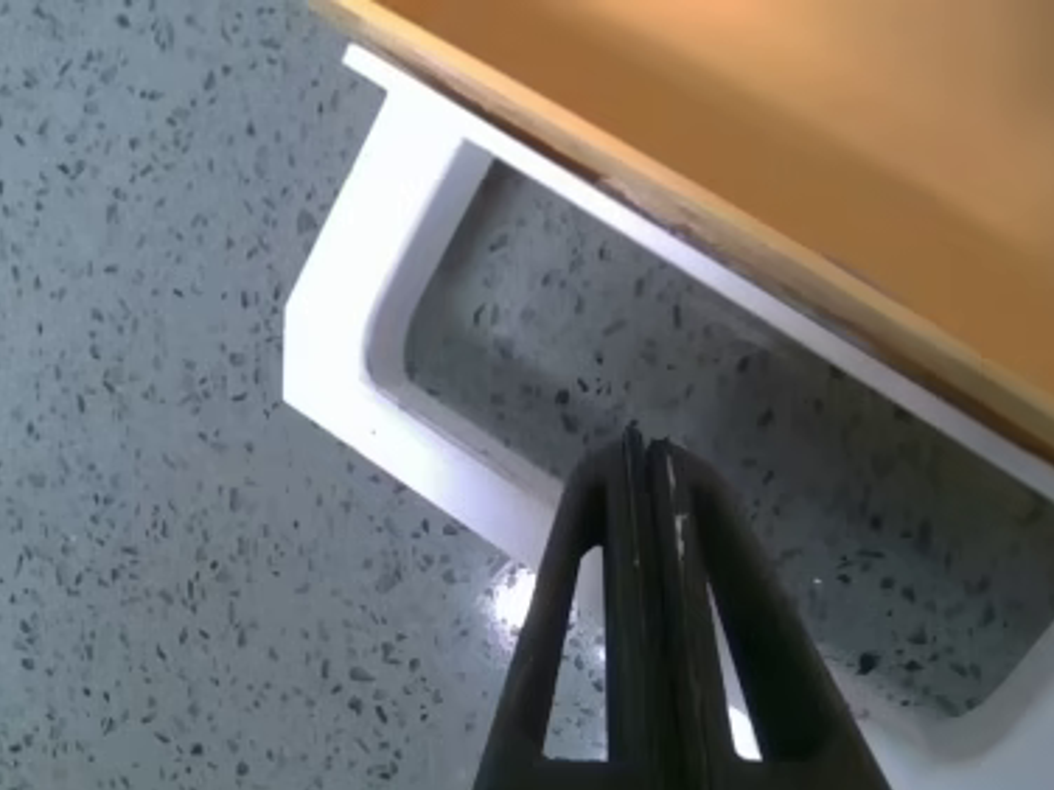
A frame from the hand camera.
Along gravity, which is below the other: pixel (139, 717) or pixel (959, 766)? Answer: Pixel (139, 717).
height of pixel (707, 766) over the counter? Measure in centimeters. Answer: About 10.1 cm.
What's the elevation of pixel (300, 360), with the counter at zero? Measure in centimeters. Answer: About 3.6 cm.
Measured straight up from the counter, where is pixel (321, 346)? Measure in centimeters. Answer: About 3.6 cm.
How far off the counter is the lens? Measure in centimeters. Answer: About 17.5 cm.
